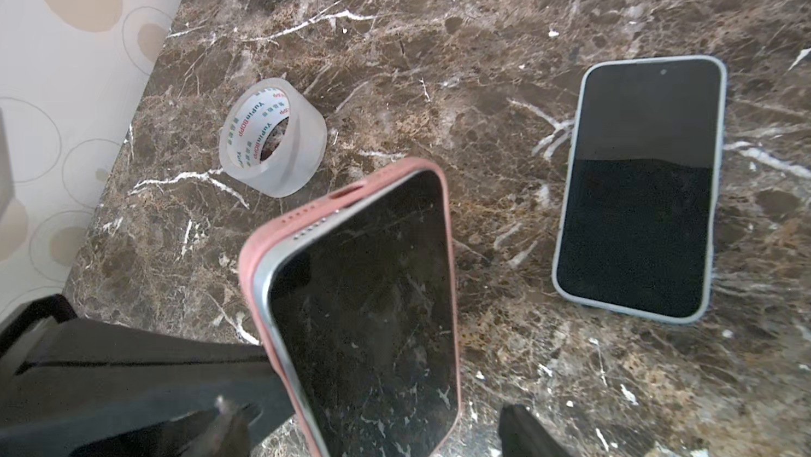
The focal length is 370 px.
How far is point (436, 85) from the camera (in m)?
0.316
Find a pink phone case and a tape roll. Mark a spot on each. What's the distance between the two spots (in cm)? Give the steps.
Pink phone case: pixel (274, 231), depth ~ 9.9 cm
Tape roll: pixel (271, 104), depth ~ 37.0 cm
Offset across the image ~ 13.4 cm
Depth offset = 37.0 - 9.9 = 27.1 cm
Straight-line distance = sqrt(offset across the image**2 + depth offset**2) = sqrt(13.4**2 + 27.1**2) = 30.2 cm
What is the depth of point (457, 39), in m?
0.319
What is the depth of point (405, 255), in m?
0.126
